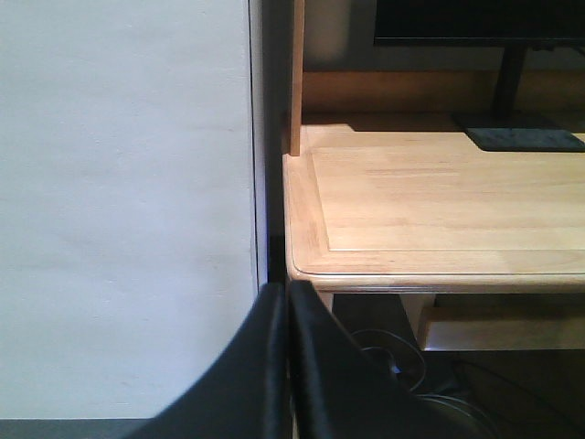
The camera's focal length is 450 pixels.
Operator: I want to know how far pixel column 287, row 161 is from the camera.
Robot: roughly 70 centimeters
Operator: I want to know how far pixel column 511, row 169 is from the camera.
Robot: roughly 67 centimeters
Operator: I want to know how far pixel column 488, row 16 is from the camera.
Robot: roughly 69 centimeters
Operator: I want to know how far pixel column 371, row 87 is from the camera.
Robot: roughly 89 centimeters
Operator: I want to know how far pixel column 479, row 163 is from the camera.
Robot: roughly 69 centimeters
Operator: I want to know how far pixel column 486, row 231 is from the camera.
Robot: roughly 53 centimeters
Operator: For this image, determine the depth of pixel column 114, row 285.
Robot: roughly 82 centimeters
